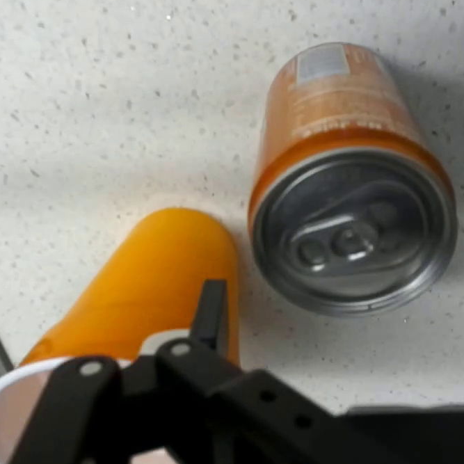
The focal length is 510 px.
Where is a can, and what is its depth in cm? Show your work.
Pixel: (352, 202)
Edge pixels: (250, 236), (422, 138)
Size in the image = √((422 - 250)² + (236 - 138)²) = 198 px
Actual size ≈ 5.1 cm
Distance = focal length · actual size / size in the image = 510 · 5.1 / 198 = 13.1 cm
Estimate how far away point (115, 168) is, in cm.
24.2
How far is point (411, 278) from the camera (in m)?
0.141
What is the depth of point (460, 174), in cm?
23.4
